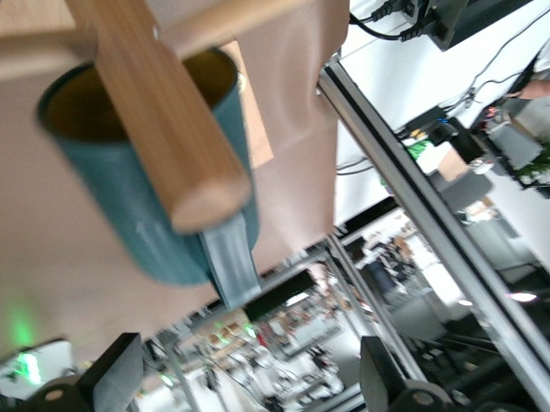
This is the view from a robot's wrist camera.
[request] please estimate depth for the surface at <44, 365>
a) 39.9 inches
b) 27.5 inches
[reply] a
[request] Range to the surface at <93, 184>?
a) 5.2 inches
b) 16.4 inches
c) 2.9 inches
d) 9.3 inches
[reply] a
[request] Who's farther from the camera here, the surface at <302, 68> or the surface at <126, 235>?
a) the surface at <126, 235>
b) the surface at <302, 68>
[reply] b
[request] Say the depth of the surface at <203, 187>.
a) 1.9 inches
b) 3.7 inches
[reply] b
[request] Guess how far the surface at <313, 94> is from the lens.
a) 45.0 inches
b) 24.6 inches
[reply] b
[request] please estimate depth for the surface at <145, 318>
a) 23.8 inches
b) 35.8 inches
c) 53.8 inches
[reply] c
